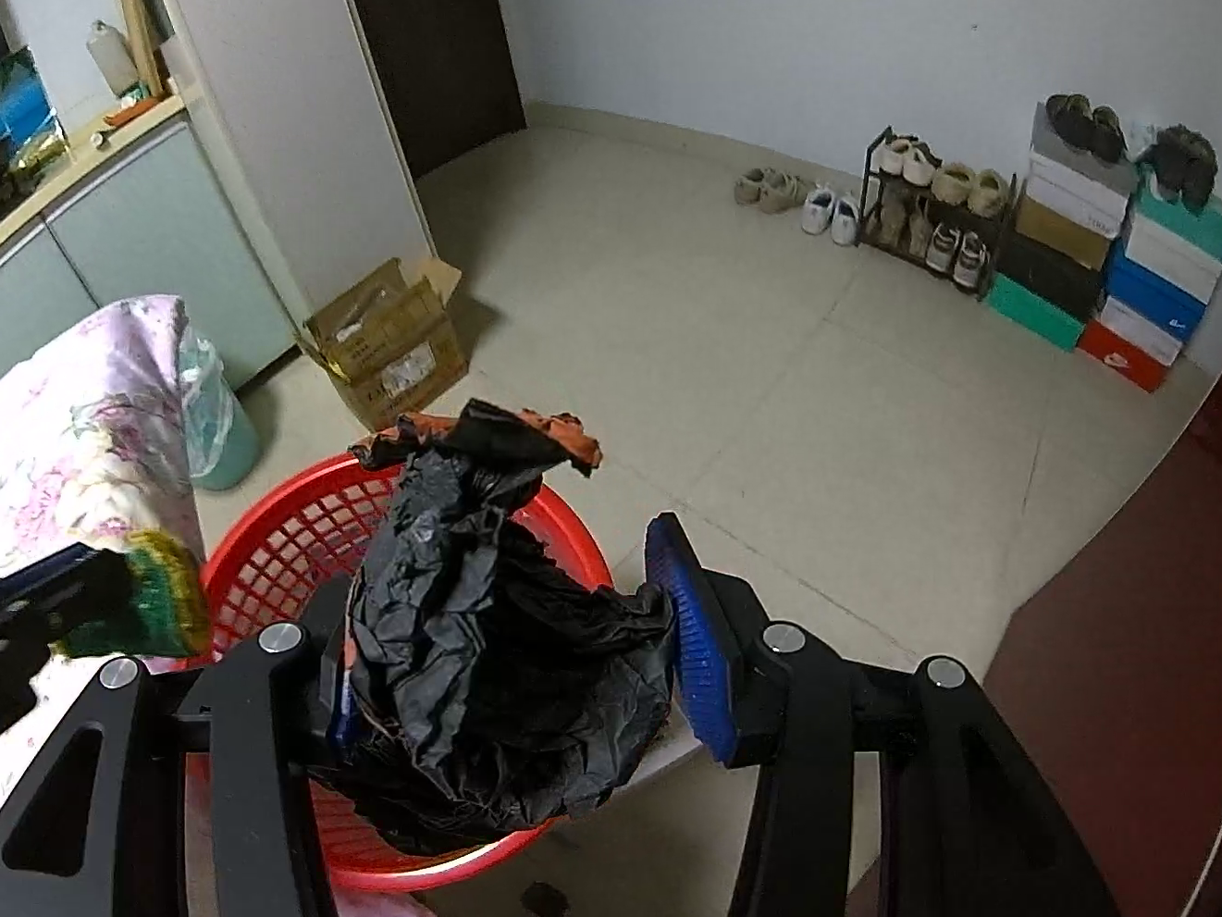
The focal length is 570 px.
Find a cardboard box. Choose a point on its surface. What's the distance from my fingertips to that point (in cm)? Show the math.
Where the fingertips would meet: pixel (538, 548), depth: about 12.9 cm
Cardboard box: pixel (387, 345), depth: about 110.5 cm
Forward = object depth - fingertip depth = 110.5 - 12.9 = 97.6 cm
Right of the fingertips: about -29.1 cm
Down from the fingertips: about -12.7 cm
Distance = sqrt(forward^2 + right^2 + down^2) = sqrt(97.6^2 + (-29.1)^2 + (-12.7)^2) = 102.6 cm
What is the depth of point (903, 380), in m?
1.03
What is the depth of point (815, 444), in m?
0.98
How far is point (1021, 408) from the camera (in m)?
0.91
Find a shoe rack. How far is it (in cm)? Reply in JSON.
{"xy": [952, 216], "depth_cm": 110.0}
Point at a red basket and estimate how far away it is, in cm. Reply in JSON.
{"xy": [309, 528], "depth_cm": 28.1}
